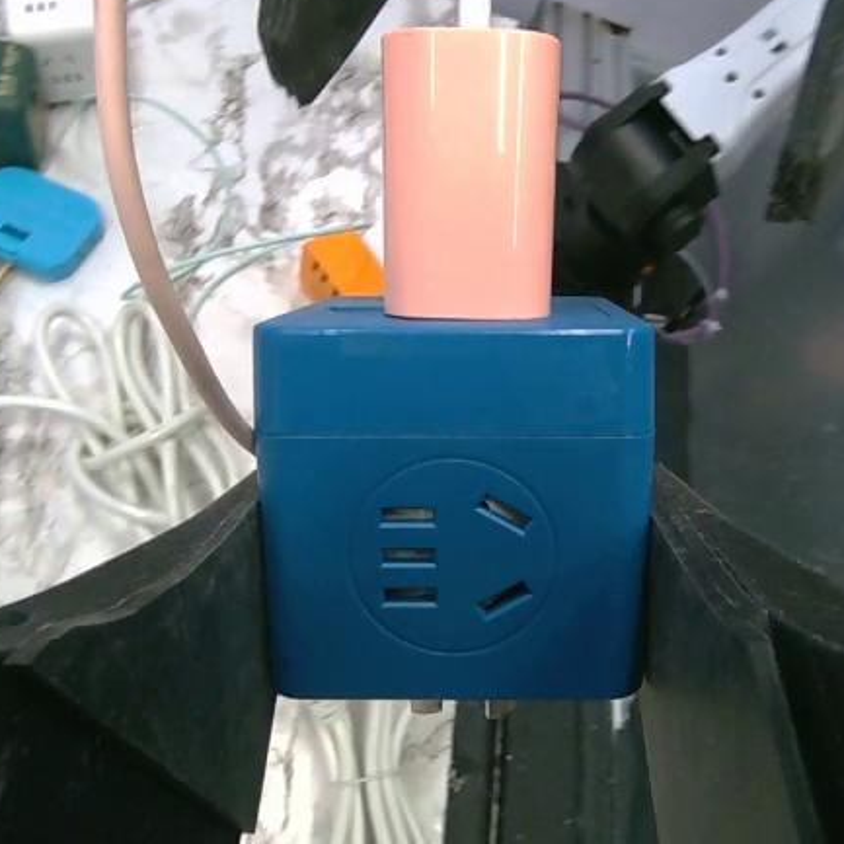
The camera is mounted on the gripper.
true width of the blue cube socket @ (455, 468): 5.6 cm
